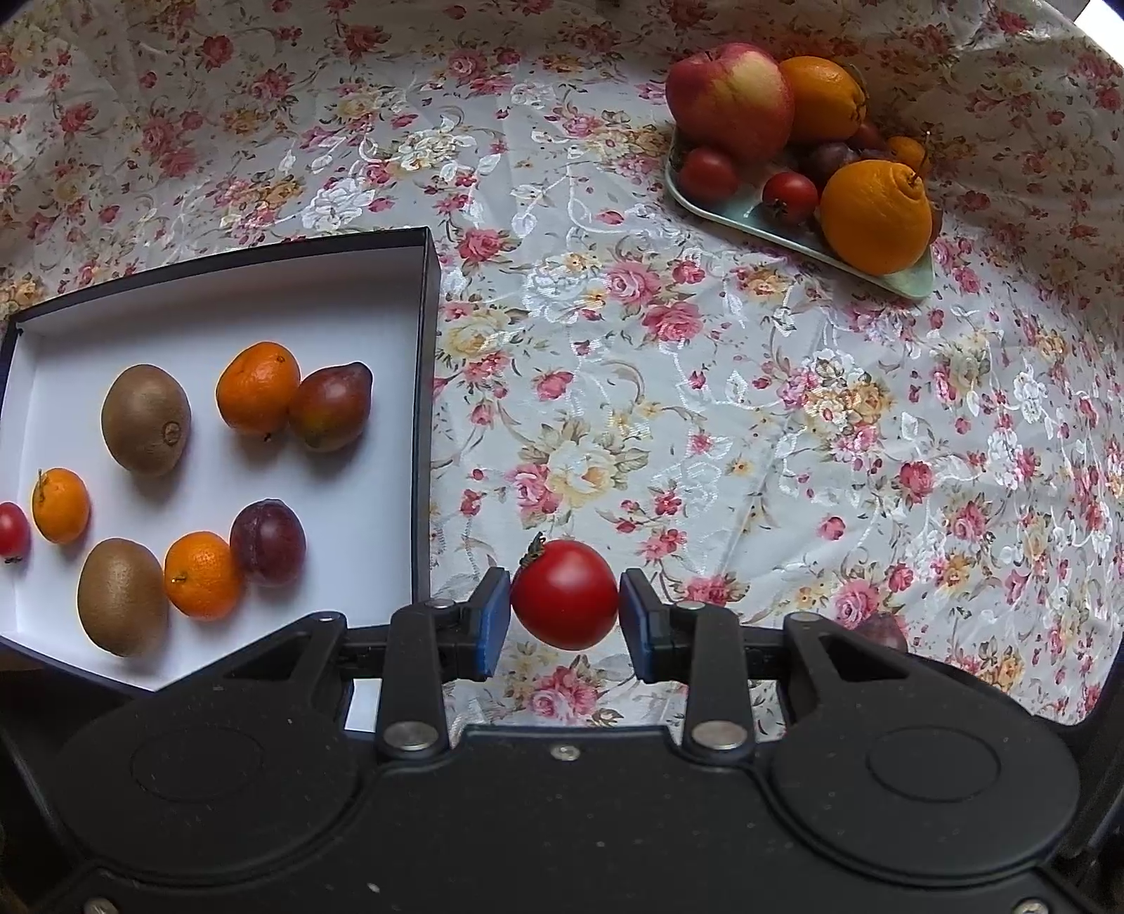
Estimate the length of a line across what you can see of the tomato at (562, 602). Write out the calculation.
True size ≈ 3.0 cm
Endpoints: (546, 643), (586, 545)
Apparent size = √((586 − 546)² + (643 − 545)²) = 106 px
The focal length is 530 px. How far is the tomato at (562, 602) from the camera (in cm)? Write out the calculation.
Depth = focal length × true size ÷ apparent size = 530 × 3.0 ÷ 106 = 15.0 cm
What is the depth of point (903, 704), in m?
0.058
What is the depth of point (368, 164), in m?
0.268
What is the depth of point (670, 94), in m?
0.243
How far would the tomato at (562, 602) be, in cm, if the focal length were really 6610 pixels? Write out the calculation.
Depth = focal length × true size ÷ apparent size = 6610 × 3.0 ÷ 106 = 187.1 cm
